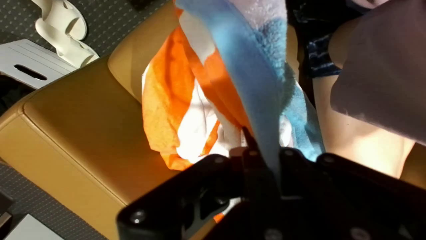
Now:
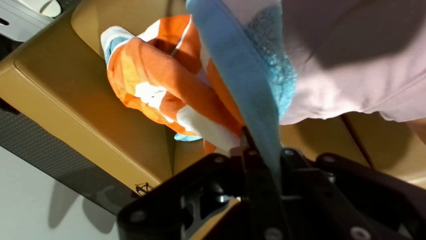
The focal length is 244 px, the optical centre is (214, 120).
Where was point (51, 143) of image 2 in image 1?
hidden
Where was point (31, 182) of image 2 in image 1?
out of view
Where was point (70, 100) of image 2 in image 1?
[95, 158]
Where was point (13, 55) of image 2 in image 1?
[25, 99]
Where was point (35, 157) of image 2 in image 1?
[64, 227]
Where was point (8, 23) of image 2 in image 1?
[46, 78]
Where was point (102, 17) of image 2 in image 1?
[144, 53]
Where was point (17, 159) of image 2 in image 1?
[45, 229]
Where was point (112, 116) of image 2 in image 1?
[152, 179]
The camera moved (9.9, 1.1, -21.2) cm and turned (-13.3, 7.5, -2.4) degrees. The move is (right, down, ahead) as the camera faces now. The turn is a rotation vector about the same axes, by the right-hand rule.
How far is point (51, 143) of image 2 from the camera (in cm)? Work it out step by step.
Same point in image 1: hidden, so can't triangulate
Estimated depth ≈ 158.3 cm
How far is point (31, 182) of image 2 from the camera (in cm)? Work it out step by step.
Same point in image 1: out of view, so can't triangulate
Estimated depth ≈ 168.2 cm
